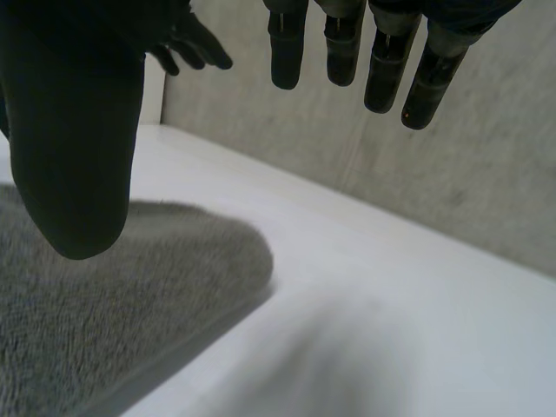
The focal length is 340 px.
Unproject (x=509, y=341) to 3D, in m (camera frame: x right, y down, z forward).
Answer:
(0.248, 0.144, 0.358)

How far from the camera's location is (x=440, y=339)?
33.1 cm

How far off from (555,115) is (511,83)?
0.079m

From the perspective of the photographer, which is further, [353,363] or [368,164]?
[368,164]

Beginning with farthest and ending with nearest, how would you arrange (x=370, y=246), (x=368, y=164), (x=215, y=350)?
(x=368, y=164)
(x=370, y=246)
(x=215, y=350)

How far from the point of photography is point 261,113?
794 mm

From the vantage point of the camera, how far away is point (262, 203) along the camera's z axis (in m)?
0.549

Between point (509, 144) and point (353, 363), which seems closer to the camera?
point (353, 363)

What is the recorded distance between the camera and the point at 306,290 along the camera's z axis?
1.150 ft

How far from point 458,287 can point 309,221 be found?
0.219 metres

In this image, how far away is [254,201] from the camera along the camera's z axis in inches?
21.63

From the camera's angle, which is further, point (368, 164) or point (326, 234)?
point (368, 164)

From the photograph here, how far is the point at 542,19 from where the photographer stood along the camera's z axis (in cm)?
49.8

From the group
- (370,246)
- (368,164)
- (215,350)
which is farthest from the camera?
(368,164)

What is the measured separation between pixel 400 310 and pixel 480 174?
0.346m

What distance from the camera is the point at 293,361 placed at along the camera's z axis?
0.259 m

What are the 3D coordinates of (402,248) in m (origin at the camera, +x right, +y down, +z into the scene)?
(0.192, 0.065, 0.515)

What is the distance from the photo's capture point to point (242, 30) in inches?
30.84

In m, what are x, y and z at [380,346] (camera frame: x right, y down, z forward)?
(0.094, 0.124, 0.301)

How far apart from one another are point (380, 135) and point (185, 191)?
0.382 metres

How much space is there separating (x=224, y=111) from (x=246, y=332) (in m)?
0.678

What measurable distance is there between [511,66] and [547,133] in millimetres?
117

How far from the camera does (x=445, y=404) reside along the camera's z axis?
26.0 cm
